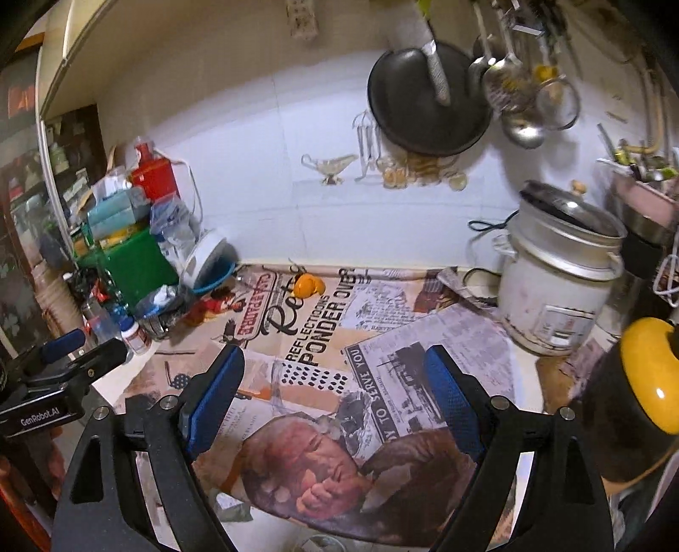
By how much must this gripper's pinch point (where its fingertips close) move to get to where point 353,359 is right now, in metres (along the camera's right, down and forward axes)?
(0.038, 0.109, 0.338)

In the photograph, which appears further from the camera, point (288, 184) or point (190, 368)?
point (288, 184)

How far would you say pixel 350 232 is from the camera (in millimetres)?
631

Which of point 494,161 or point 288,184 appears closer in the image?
point 494,161

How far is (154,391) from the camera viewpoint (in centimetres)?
43.3

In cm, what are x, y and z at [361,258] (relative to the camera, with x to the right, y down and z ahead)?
(7.6, -5.5, 66.2)

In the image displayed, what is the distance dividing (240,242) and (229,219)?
0.261 feet

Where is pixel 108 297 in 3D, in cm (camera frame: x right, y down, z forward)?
(-61.6, 4.8, 52.4)

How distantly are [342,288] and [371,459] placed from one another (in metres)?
0.430

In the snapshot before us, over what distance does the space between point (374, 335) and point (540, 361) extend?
342 millimetres

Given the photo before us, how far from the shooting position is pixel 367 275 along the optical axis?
0.657 metres

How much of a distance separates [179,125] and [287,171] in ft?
1.285

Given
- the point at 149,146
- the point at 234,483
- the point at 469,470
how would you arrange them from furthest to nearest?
1. the point at 149,146
2. the point at 234,483
3. the point at 469,470

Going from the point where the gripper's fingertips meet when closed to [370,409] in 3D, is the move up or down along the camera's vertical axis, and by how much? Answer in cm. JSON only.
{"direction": "down", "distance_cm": 16.8}

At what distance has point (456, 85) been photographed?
30.8 centimetres

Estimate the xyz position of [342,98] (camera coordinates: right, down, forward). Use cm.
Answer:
(2.2, -37.9, 45.0)

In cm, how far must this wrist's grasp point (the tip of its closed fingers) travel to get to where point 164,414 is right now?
8.6

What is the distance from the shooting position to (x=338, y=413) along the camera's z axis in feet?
1.235

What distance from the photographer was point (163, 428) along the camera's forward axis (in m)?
0.061

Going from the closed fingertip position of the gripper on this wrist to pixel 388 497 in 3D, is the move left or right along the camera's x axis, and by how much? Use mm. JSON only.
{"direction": "right", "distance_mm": 73}

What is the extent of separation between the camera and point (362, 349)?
0.483 m

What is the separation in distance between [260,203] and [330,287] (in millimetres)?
290

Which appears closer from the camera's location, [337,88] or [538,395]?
[538,395]

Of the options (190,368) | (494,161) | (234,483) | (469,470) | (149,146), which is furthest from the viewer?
(149,146)

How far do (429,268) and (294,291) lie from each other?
33.7 centimetres

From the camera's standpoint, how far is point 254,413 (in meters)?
0.390

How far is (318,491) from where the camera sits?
0.270 metres
